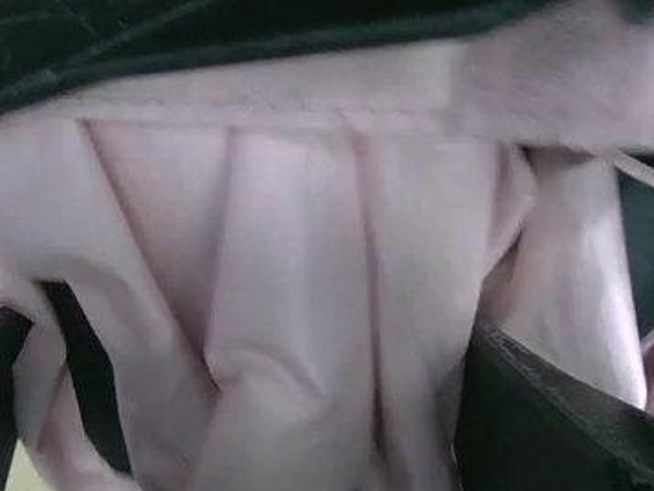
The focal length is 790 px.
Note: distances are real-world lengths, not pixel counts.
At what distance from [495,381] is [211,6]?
0.067 metres

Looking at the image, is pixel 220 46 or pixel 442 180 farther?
pixel 442 180

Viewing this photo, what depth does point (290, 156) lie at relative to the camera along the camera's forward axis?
4.11 inches

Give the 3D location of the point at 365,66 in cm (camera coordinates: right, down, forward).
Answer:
(0.4, -2.1, 9.1)

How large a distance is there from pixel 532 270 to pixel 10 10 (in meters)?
0.084

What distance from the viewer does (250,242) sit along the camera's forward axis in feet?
0.353

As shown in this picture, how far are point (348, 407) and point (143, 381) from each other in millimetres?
32

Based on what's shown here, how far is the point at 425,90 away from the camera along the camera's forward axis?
0.090 meters

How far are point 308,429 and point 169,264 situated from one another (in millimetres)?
32

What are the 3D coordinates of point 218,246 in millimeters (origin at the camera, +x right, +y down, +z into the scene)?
(-15, 0, 111)

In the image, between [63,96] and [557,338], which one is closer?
[63,96]

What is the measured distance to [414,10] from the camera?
0.070 metres

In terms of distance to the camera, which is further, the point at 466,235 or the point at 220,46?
the point at 466,235

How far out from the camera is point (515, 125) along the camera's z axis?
0.086 meters

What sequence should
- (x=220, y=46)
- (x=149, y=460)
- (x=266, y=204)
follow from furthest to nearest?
(x=149, y=460) > (x=266, y=204) > (x=220, y=46)

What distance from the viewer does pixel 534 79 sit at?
0.268 ft

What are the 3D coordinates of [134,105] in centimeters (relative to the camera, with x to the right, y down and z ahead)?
(-2.5, -1.8, 10.0)

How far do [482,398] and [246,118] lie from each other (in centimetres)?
5.5

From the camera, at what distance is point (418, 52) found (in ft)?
0.288

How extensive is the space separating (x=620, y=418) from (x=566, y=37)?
0.151 feet

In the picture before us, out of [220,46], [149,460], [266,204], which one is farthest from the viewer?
[149,460]

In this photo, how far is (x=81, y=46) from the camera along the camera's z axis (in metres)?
0.086

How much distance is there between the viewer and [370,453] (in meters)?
0.128
